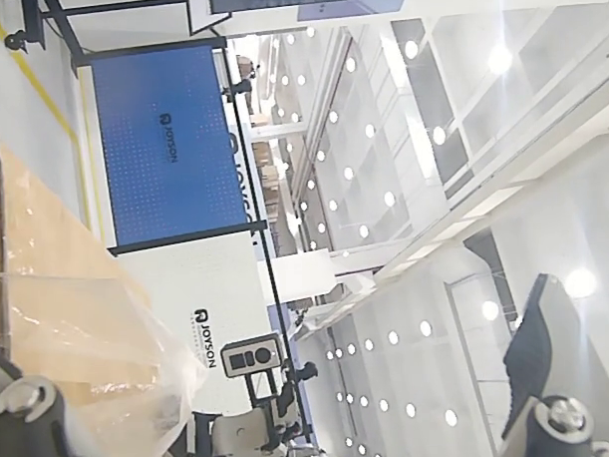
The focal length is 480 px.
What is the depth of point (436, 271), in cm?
606.3
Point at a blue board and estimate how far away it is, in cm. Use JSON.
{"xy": [162, 124], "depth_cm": 351.2}
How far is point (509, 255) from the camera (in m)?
5.646
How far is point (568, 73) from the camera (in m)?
4.460
